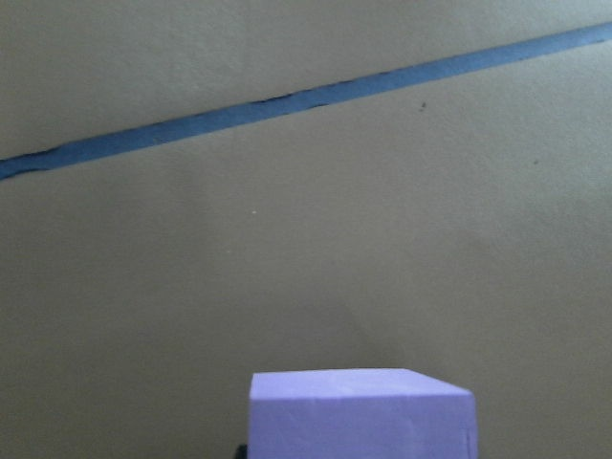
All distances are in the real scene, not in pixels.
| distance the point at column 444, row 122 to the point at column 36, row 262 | 0.197 m |
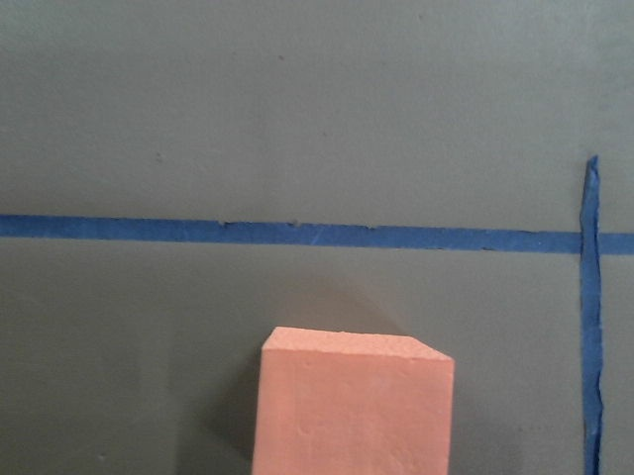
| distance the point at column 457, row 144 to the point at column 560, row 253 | 0.068 m |
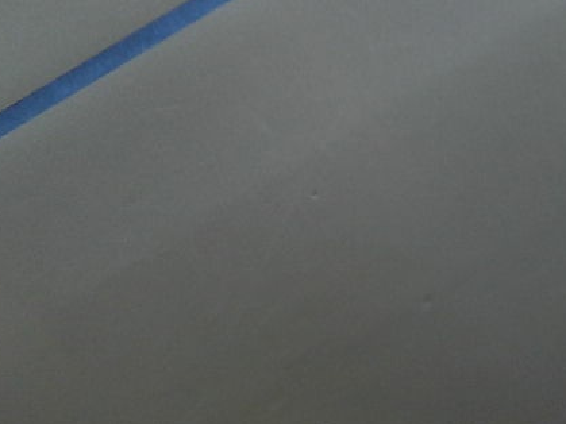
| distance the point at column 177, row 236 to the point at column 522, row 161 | 0.148 m |
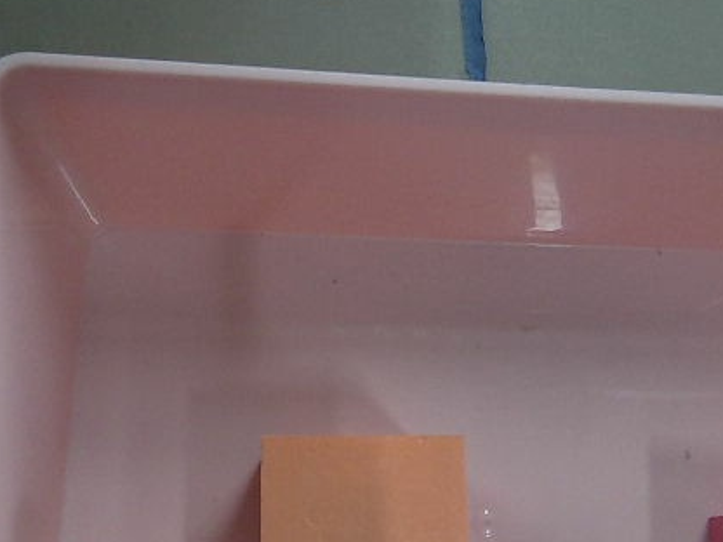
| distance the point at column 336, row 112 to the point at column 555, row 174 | 0.084 m |
